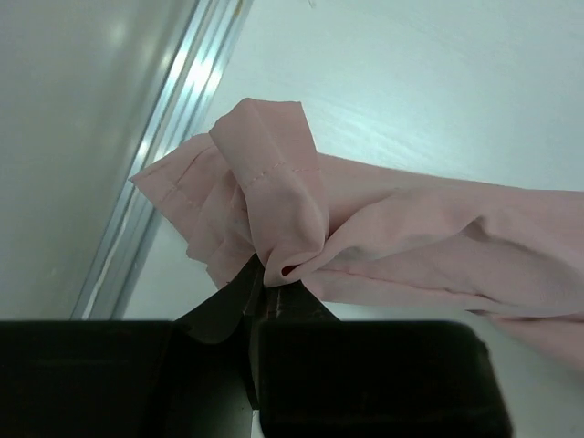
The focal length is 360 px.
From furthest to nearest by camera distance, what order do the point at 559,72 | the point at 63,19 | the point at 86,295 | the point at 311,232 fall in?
the point at 86,295
the point at 559,72
the point at 63,19
the point at 311,232

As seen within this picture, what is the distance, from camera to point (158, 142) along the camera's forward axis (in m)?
0.343

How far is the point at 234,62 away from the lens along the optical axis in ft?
1.097

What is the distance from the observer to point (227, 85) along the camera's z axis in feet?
1.102

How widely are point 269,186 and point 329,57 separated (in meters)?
0.255

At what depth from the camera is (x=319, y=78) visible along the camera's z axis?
0.333m

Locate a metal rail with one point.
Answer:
(165, 146)

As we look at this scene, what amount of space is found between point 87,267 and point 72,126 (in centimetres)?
15.1

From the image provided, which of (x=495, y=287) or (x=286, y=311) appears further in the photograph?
(x=495, y=287)

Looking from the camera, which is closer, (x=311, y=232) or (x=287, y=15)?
(x=311, y=232)

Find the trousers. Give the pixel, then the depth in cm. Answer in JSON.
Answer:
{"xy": [274, 200], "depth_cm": 12.5}

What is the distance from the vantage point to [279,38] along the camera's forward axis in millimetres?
332

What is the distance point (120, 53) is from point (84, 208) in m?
0.143

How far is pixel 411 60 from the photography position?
330 millimetres

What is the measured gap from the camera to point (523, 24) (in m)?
0.325

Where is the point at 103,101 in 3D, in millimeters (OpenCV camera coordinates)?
(-156, -104, 306)

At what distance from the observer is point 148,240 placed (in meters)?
0.351

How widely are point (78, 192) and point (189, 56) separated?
6.38 inches

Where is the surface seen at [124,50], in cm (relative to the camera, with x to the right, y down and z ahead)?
(-13.8, -14.8, 30.5)
